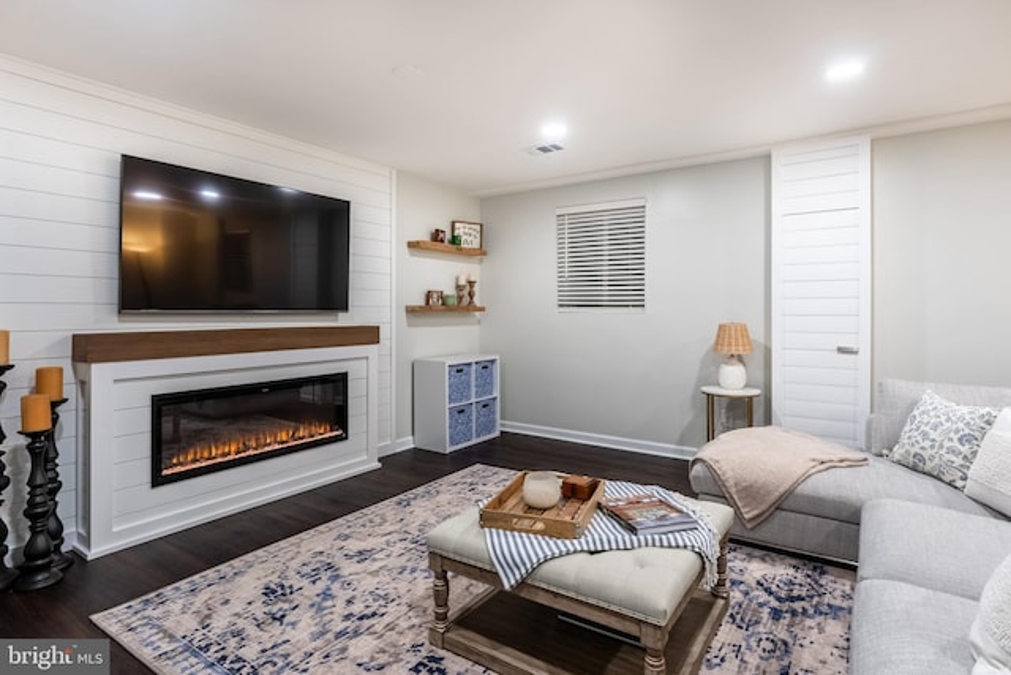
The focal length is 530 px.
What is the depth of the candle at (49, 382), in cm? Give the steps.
Opposite edges: (52, 365), (52, 402)
Real span ≈ 17.9 cm
Span in the image = 402 − 365 = 37 px
Depth = focal length × real span ÷ span in the image = 530 × 17.9 ÷ 37 = 256.4 cm
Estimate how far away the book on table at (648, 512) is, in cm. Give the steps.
Opposite edges: (599, 503), (697, 525)
Real span ≈ 38.1 cm
Span in the image = √((697 − 599)² + (525 − 503)²) = 100 px
Depth = focal length × real span ÷ span in the image = 530 × 38.1 ÷ 100 = 201.9 cm
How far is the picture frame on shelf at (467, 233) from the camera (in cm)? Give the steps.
Opposite edges: (450, 234), (483, 234)
Real span ≈ 33.0 cm
Span in the image = 483 − 450 = 33 px
Depth = focal length × real span ÷ span in the image = 530 × 33.0 ÷ 33 = 530.0 cm
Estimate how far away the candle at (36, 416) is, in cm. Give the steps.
Opposite edges: (36, 393), (36, 432)
Real span ≈ 18.2 cm
Span in the image = 432 − 393 = 39 px
Depth = focal length × real span ÷ span in the image = 530 × 18.2 ÷ 39 = 247.3 cm
